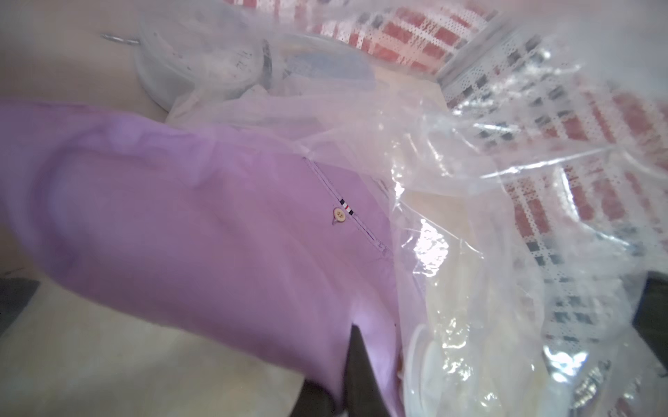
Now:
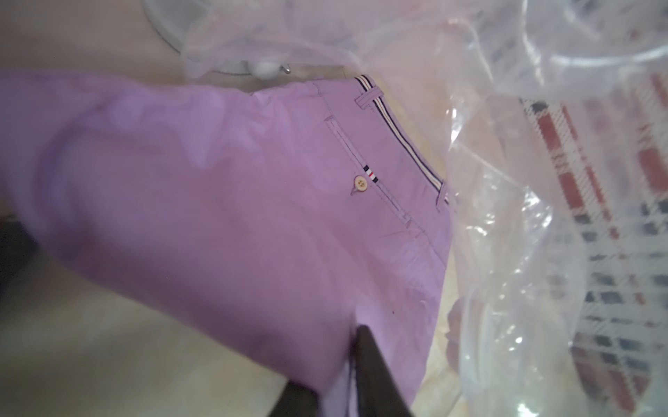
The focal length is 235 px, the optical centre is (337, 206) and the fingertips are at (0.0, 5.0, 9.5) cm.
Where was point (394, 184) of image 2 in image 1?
[367, 217]
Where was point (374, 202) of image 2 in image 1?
[353, 231]
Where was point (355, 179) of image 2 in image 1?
[334, 210]
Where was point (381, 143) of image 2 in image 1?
[351, 183]
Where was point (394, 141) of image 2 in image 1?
[363, 181]
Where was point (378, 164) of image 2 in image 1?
[352, 199]
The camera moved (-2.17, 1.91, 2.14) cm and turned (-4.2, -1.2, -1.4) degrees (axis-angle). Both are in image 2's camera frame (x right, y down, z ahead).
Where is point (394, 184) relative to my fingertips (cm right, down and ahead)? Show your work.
Match in image 1: (367, 217)
Lens distortion: small
Without the rotation = (367, 217) rotated by (4.2, 1.2, 1.4) degrees = (372, 201)
Shift in x = 372 - 394 = -22 px
Pixels from centre = 372 - 337 = 35 px
Depth = (focal length · move right - pixels from centre · move ahead) / shift = (235 · (-2.17) - 35 · 2.14) / (-22) = (-509.95 - 74.9) / (-22) = -584.85 / (-22) = 26.6 cm
Right of the camera ≈ 6.4 cm
Down from the camera ≈ -2.3 cm
Offset = (right, down, depth) - fingertips = (6.4, -2.3, 26.6) - (0.0, 5.0, 9.5) = (6.4, -7.3, 17.1) cm
Would the fingertips close on that exact spot? no
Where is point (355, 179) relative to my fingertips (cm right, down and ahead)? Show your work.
Match in image 1: (334, 210)
Lens distortion: small, but non-square pixels can throw off triangulation
Depth ≈ 23.5 cm
Right of the camera ≈ 1.8 cm
Down from the camera ≈ -2.5 cm
Offset = (right, down, depth) - fingertips = (1.8, -2.5, 23.5) - (0.0, 5.0, 9.5) = (1.8, -7.5, 14.0) cm
Would the fingertips close on that exact spot? no
